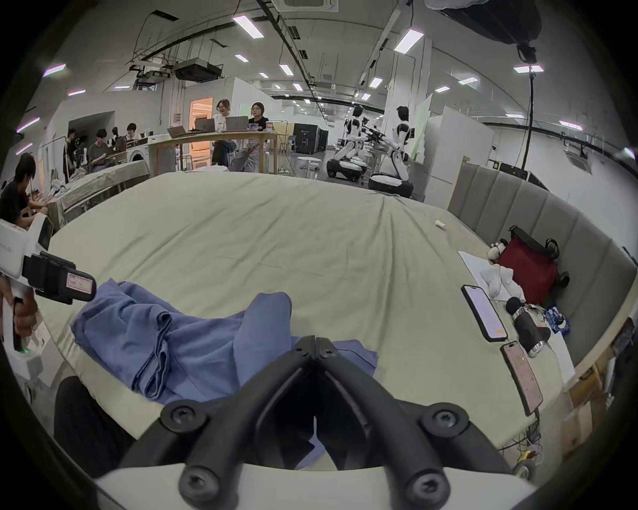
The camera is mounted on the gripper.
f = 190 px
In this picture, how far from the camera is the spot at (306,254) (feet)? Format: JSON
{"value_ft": 1.3}

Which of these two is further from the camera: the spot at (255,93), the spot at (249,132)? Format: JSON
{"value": "spot at (255,93)"}

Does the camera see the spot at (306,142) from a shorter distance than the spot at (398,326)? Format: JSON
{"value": false}

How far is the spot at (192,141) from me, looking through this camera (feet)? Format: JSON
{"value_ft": 5.0}

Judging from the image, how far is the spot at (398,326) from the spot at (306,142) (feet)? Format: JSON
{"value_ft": 25.6}

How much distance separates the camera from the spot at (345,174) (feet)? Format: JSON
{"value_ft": 11.2}

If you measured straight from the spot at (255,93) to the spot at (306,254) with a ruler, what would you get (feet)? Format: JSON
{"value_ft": 28.0}

